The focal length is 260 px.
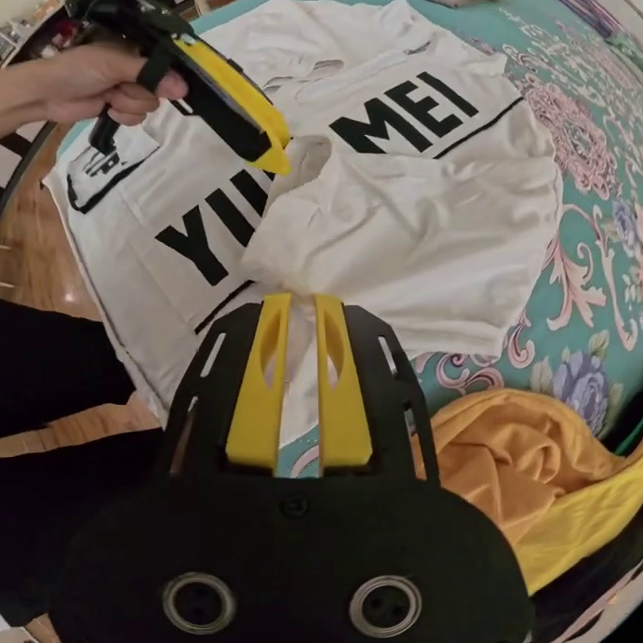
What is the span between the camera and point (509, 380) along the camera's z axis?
0.221 metres

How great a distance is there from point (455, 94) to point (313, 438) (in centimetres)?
42.3

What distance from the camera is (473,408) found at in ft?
0.670

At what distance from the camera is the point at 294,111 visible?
23.9 cm

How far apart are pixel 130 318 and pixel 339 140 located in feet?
0.962

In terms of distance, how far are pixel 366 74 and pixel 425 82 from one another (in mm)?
78

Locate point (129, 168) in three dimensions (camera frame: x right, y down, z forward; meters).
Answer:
(-0.244, -0.194, 0.239)

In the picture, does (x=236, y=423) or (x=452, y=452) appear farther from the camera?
(x=452, y=452)

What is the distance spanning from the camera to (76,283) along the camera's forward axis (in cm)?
97.7

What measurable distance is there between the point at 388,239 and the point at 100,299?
12.42 inches

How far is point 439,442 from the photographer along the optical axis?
0.635 feet

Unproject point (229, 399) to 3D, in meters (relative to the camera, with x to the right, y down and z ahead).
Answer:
(-0.026, 0.023, 0.071)

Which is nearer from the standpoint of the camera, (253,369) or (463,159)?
(253,369)

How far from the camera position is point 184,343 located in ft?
0.730

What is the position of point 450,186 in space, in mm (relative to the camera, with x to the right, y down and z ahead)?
(136, -133, 227)

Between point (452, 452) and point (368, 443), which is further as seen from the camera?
point (452, 452)

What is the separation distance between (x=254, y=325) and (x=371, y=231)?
16.7 centimetres

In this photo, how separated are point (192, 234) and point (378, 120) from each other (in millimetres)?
240

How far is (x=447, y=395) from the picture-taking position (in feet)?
0.729

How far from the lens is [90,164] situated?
242 mm

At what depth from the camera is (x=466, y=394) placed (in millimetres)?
223
